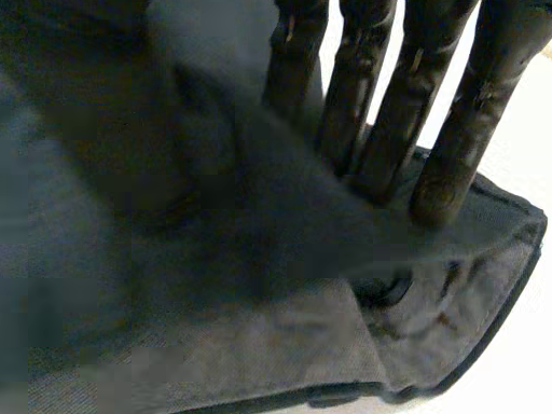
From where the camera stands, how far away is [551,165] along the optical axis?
367 mm

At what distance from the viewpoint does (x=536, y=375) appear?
0.27 meters

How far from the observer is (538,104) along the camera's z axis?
41.8 centimetres

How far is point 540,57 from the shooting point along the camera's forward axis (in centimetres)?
50.1

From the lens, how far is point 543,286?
300mm

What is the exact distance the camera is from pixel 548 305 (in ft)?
0.96

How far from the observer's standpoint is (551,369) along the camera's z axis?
0.27 m
